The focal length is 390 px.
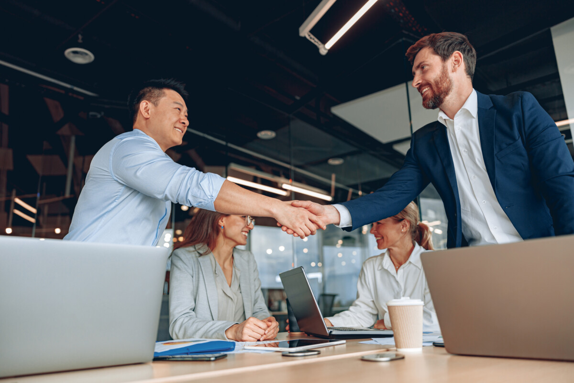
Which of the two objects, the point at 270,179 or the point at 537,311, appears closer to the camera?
the point at 537,311

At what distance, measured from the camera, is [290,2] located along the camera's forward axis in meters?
3.52

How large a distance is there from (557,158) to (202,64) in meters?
3.51

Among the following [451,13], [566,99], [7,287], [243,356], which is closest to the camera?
[7,287]

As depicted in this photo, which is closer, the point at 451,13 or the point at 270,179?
the point at 451,13

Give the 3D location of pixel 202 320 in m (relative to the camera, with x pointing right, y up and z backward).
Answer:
(-0.41, -0.62, -1.87)

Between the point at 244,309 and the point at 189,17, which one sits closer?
the point at 244,309

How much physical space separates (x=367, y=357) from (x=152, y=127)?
5.68 feet

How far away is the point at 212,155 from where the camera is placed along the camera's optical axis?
5.93m

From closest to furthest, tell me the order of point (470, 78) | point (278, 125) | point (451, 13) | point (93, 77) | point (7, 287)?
1. point (7, 287)
2. point (470, 78)
3. point (451, 13)
4. point (93, 77)
5. point (278, 125)

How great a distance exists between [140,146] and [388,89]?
2.98 metres

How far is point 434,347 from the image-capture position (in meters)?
1.07

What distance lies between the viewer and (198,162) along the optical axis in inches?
242

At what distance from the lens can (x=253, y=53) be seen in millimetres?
4051

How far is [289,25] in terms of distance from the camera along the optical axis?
380cm

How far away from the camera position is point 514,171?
1543 mm

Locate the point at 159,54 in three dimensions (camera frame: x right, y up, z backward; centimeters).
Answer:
(-131, 140, -399)

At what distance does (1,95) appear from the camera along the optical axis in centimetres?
449

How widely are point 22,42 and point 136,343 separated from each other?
420 centimetres

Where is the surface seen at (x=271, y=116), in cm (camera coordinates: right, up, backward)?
(-21, 103, -534)

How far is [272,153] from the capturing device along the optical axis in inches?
225

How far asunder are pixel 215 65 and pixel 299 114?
1464 mm

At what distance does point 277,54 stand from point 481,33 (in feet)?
6.26
